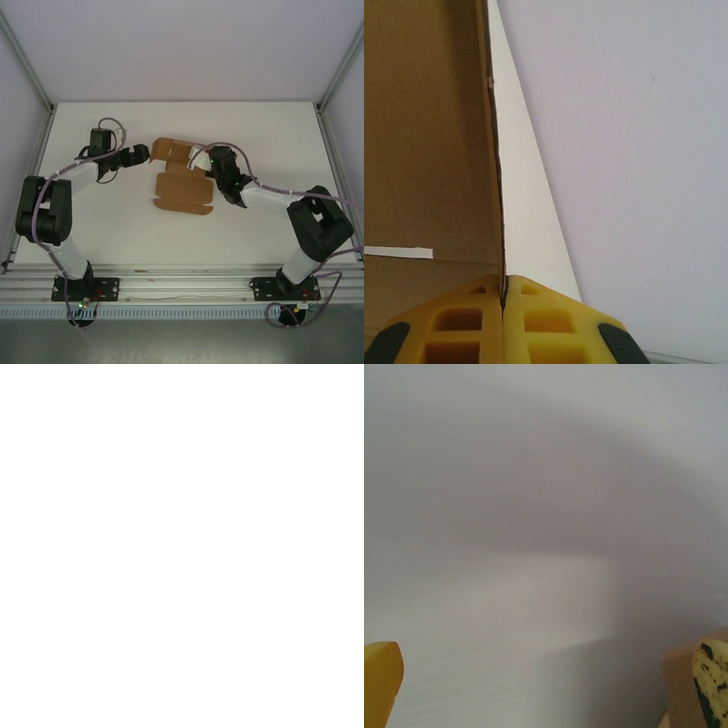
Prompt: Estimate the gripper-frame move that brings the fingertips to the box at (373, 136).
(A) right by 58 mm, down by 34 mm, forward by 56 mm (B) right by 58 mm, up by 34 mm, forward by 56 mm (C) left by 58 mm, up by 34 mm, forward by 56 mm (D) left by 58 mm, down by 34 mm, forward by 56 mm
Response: (C)

